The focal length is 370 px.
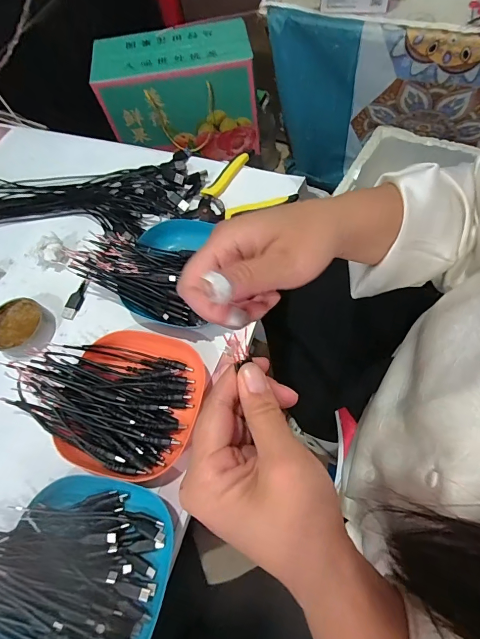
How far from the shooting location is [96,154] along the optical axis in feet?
1.870

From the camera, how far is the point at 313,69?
0.695 meters

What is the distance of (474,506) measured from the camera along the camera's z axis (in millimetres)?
208

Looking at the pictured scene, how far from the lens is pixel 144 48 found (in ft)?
2.491

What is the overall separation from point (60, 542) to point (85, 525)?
2.1cm

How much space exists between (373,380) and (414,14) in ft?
2.139

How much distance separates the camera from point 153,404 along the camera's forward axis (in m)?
0.389

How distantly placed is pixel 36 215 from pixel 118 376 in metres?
0.290

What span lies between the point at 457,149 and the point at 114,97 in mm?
711

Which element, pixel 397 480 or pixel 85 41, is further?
pixel 85 41

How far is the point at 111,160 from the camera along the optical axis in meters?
0.558

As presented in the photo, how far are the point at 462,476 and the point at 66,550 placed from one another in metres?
0.323

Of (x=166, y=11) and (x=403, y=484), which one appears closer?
(x=403, y=484)

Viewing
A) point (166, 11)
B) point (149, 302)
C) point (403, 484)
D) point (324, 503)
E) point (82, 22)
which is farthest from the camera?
point (166, 11)

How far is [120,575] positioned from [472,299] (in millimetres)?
363

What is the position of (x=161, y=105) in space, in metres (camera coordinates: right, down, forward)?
(-0.163, -0.452, 0.771)

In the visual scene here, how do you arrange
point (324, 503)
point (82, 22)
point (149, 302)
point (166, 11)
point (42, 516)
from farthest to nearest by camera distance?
point (166, 11) → point (82, 22) → point (149, 302) → point (42, 516) → point (324, 503)

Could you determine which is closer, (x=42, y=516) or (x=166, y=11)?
(x=42, y=516)

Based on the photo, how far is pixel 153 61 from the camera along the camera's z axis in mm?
737

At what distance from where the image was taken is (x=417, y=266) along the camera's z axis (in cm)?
31.8

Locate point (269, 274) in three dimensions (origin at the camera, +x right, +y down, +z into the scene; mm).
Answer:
(18, -28, 219)

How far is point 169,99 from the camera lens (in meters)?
0.759

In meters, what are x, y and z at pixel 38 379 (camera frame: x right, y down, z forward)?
(-0.195, 0.057, 0.388)
